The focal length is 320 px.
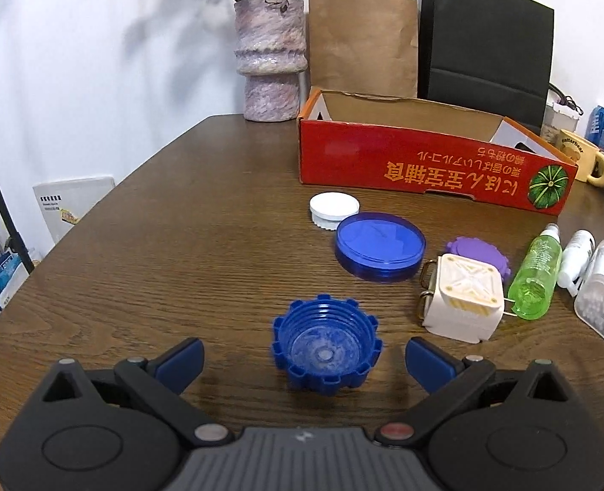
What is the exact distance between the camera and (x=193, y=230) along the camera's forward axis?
0.263 meters

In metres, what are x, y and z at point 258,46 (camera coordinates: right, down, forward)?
(-0.073, -0.338, 0.458)

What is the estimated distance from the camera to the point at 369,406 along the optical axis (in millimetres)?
137

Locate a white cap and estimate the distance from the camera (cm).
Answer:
[333,207], 25.8 cm

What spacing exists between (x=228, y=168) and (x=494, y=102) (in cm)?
48.4

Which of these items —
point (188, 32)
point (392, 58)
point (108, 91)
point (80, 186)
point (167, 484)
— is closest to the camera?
point (167, 484)

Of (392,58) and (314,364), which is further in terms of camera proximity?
(392,58)

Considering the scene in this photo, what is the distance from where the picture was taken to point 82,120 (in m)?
0.680

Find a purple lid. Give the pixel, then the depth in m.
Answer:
(479, 252), 0.208 m

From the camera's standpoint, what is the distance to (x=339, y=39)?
49.9 centimetres

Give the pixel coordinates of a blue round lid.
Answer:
(379, 245)

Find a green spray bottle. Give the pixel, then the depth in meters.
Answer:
[536,275], 0.166 meters

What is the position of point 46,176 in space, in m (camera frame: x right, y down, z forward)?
(-0.856, -0.245, 0.792)

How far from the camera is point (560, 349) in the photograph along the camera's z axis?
150 mm

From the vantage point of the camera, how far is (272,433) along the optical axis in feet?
0.187

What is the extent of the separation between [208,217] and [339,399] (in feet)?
0.659

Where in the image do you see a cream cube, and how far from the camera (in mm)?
[464, 303], 151 mm

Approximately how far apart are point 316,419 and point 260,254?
0.433 feet

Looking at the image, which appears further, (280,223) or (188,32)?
(188,32)

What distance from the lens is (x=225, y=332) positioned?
17.5 cm

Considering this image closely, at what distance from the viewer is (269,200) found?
0.304 m

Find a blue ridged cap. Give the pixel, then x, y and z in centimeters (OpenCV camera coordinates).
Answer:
(326,352), at (1.2, 5.1, 14.7)

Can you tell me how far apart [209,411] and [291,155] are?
1.098ft
